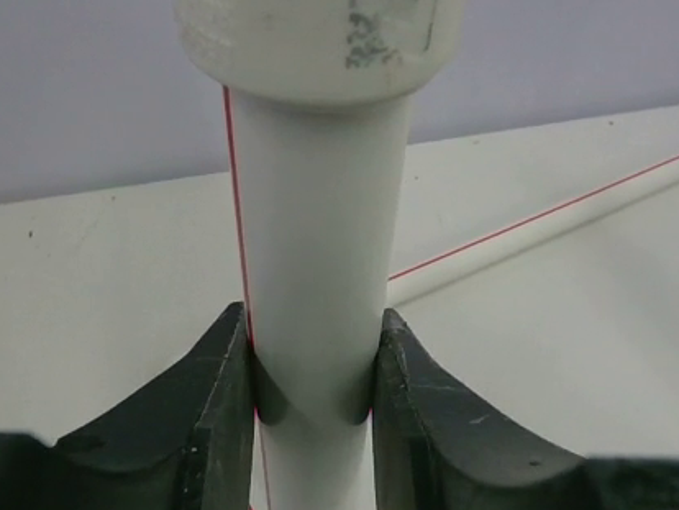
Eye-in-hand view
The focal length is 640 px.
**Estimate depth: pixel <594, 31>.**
approximately 23.8 in

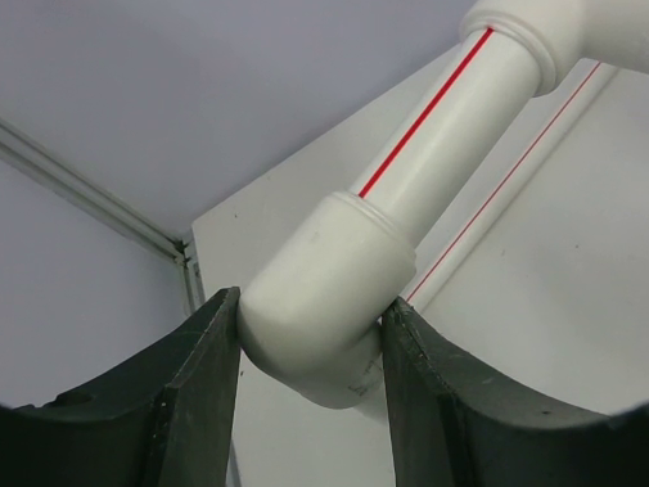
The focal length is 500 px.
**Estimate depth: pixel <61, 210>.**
approximately 25.7 in

